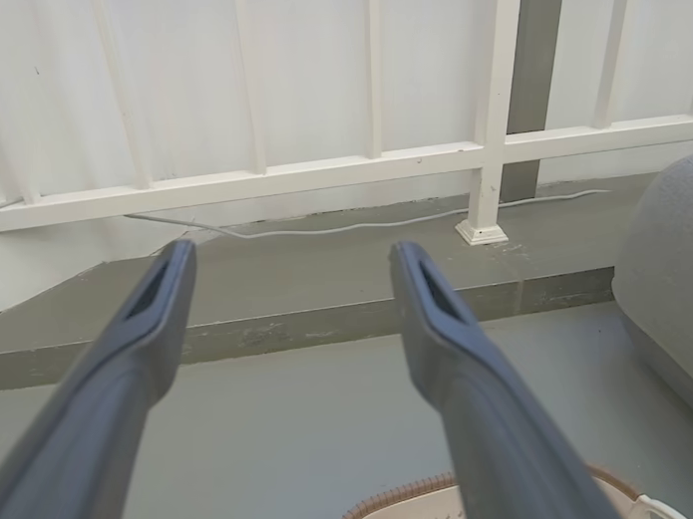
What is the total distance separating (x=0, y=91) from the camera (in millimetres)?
654

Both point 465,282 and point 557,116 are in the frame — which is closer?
point 465,282

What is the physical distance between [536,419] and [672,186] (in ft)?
2.219

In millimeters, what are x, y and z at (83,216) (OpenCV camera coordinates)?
(-437, -71, 754)

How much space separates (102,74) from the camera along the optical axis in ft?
2.707

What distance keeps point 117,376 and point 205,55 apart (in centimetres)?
96.8

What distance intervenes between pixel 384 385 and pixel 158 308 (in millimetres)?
702

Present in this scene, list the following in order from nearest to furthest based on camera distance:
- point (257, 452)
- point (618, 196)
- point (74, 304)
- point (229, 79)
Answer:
point (257, 452) → point (74, 304) → point (229, 79) → point (618, 196)

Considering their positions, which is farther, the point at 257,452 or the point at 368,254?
the point at 368,254

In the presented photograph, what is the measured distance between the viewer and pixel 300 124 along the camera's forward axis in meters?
1.023

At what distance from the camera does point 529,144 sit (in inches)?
34.28

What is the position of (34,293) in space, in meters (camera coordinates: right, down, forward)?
(-0.582, 0.066, 0.839)

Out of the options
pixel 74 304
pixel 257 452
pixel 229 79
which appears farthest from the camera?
pixel 229 79

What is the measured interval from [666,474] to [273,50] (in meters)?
0.902

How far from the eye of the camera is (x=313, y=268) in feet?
2.927

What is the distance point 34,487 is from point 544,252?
94.3cm

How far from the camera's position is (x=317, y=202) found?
1106 mm

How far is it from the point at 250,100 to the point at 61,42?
35.5cm

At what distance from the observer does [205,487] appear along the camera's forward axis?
24.18 inches

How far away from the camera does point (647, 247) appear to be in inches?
26.02

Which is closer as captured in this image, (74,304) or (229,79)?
(74,304)

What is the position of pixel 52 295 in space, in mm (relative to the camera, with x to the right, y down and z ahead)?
(-547, 69, 842)

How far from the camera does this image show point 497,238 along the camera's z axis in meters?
0.944
